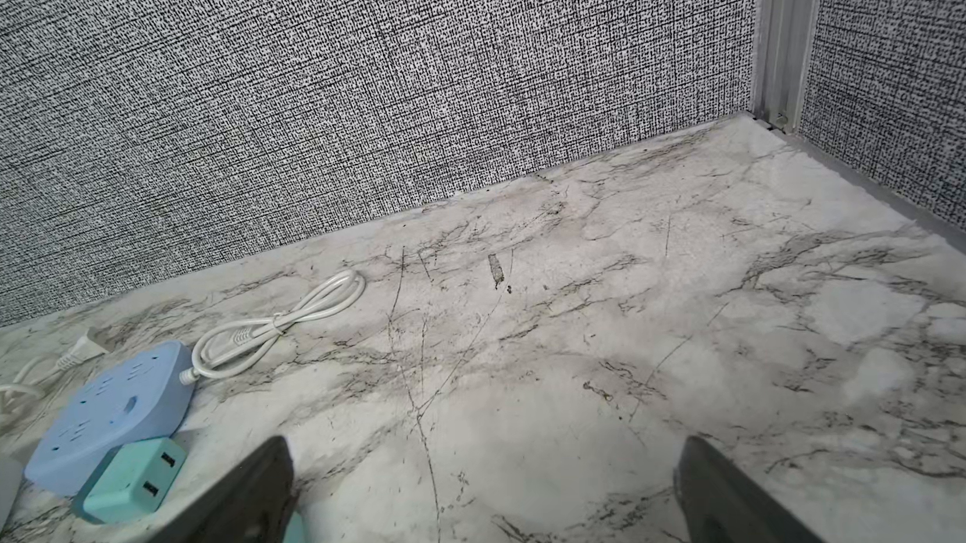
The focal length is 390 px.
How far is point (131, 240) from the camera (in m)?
0.552
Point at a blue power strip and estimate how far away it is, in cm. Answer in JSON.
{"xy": [130, 404], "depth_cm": 30.1}
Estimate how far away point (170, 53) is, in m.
0.432
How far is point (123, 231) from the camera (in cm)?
54.6
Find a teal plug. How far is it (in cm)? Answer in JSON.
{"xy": [127, 487], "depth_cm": 24.9}
